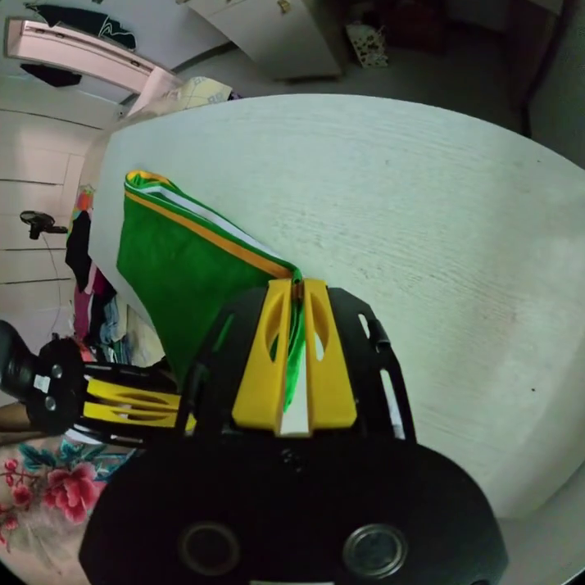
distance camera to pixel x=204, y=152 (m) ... 0.28
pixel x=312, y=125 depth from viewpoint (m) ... 0.20
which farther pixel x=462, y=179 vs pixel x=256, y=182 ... pixel x=256, y=182
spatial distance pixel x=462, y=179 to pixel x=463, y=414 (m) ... 0.20
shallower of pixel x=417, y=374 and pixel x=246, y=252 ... pixel x=417, y=374
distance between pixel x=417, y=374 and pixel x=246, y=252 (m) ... 0.19
